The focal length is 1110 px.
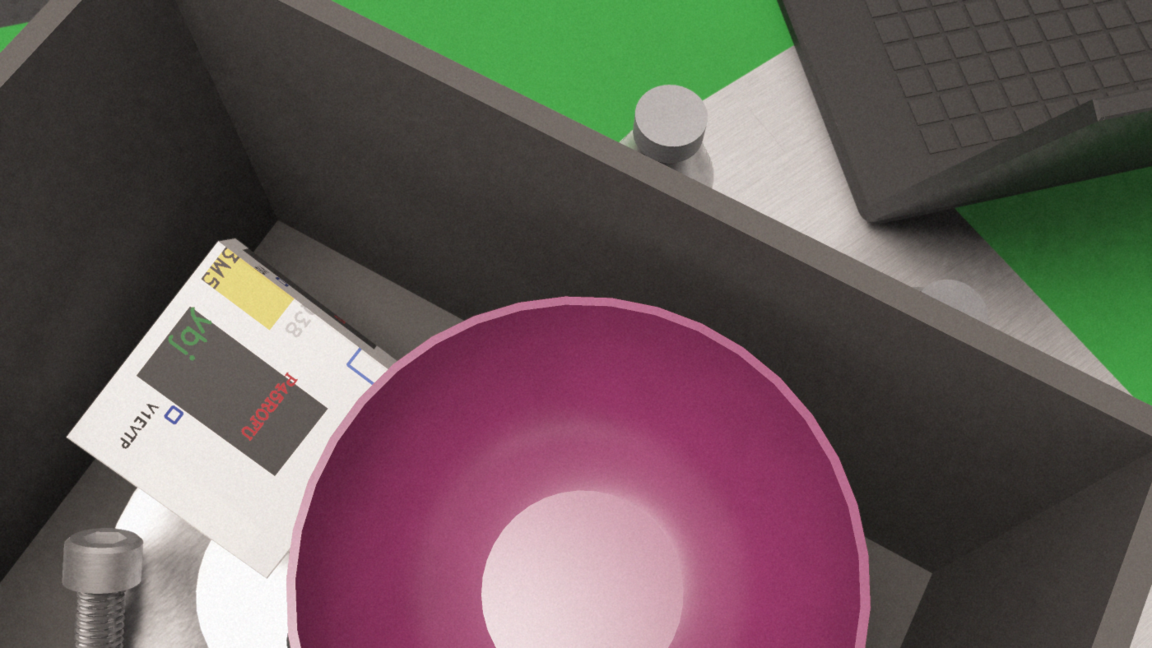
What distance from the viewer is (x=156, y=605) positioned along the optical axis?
506 mm

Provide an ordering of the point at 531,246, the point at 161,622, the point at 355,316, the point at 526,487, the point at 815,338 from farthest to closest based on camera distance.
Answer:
the point at 355,316, the point at 161,622, the point at 531,246, the point at 526,487, the point at 815,338

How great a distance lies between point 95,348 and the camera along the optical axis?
0.496 m

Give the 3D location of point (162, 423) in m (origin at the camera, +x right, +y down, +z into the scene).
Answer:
(-0.171, 0.041, 0.458)

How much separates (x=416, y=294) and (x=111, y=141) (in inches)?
7.27

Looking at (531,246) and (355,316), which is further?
(355,316)

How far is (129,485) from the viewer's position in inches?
21.19

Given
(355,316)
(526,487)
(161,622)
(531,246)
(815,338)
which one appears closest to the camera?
(815,338)

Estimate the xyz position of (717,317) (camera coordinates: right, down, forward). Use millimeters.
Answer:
(54, -2, 418)

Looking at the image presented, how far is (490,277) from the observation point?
1.657 feet

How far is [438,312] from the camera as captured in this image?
578mm

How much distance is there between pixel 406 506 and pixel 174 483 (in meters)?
0.123

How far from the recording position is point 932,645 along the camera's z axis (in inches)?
18.34

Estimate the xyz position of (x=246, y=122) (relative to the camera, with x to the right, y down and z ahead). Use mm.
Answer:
(-149, -91, 500)

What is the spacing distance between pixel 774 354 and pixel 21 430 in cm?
32.0

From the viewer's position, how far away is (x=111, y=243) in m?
0.469

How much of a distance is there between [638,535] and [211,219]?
0.875ft

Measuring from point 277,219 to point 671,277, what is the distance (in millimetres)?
273

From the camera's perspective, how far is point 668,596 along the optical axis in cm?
40.4

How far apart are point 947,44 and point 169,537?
1.637 ft

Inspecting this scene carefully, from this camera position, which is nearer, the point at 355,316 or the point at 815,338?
the point at 815,338

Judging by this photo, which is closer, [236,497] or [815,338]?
[815,338]

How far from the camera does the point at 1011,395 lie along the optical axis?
1.166 feet
